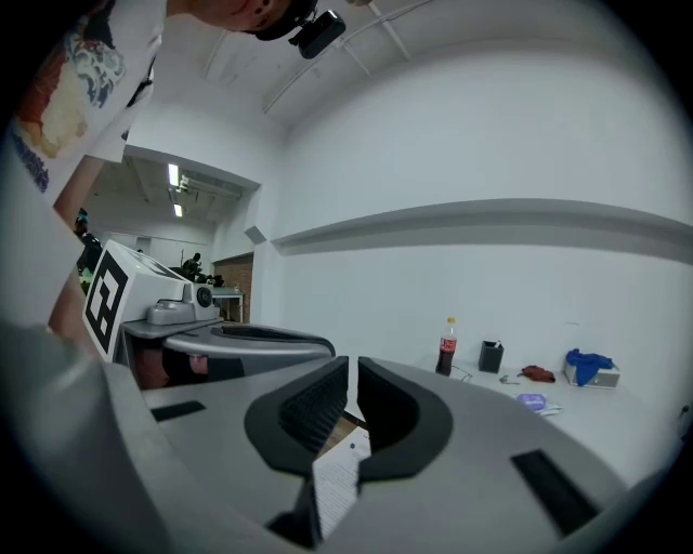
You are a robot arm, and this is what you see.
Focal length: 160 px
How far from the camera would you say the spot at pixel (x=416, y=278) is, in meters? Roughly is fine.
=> Roughly 0.86 m.
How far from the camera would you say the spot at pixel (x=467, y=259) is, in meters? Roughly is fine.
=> Roughly 0.70 m.
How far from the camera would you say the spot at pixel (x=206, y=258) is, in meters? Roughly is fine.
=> Roughly 4.83 m.
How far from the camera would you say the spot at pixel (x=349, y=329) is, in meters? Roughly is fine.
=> Roughly 1.10 m.
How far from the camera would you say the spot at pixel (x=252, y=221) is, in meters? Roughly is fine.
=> Roughly 1.62 m.
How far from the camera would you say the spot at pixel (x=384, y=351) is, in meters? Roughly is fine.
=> Roughly 0.92 m.
